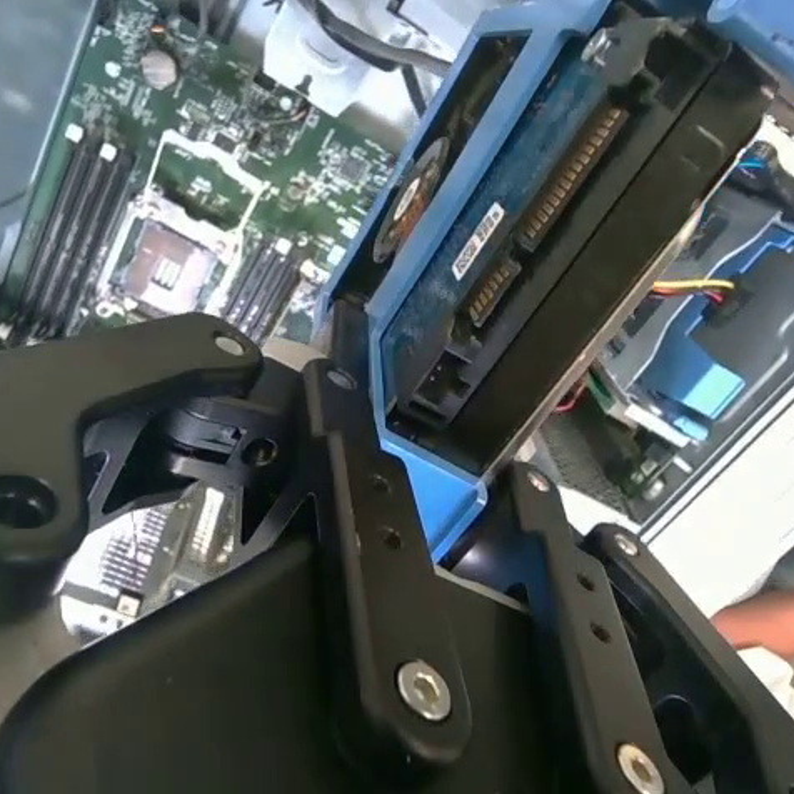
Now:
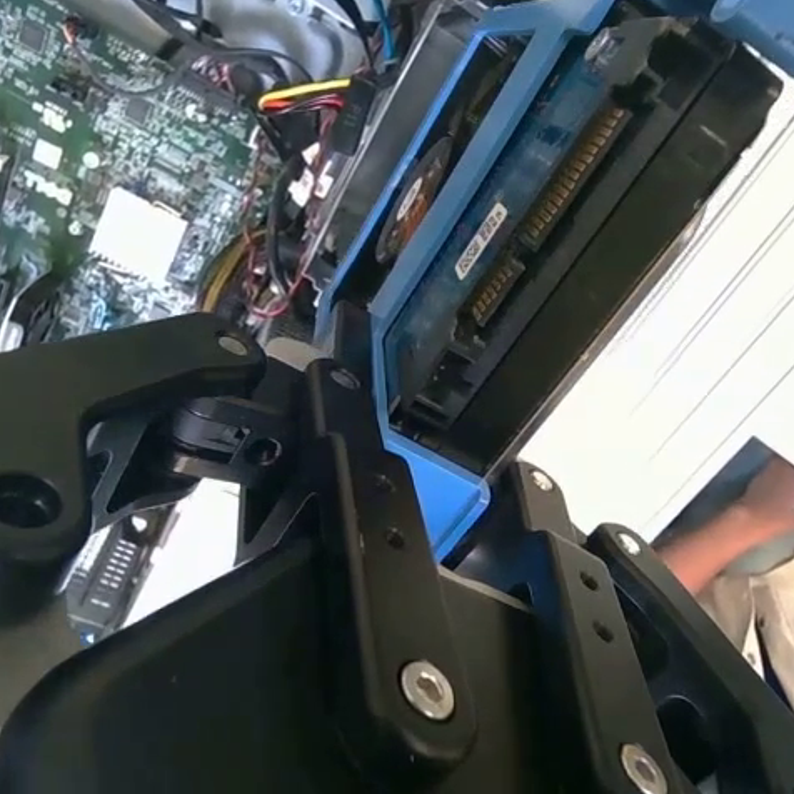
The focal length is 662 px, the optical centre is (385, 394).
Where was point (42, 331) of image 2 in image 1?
hidden
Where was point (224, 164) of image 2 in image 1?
hidden
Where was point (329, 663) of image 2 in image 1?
on the gripper
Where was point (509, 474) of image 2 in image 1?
on the gripper
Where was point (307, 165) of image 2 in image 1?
hidden
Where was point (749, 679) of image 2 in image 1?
on the gripper
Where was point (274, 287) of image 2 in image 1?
hidden
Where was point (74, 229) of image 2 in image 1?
hidden
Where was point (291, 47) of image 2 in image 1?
hidden
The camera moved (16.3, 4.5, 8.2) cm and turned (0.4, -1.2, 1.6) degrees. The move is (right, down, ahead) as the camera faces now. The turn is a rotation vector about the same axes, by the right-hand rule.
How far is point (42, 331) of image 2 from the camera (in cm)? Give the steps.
Match in image 1: hidden, so can't triangulate
Estimated depth ≈ 39.4 cm
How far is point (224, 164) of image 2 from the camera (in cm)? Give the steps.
Match in image 1: hidden, so can't triangulate
Estimated depth ≈ 36.7 cm
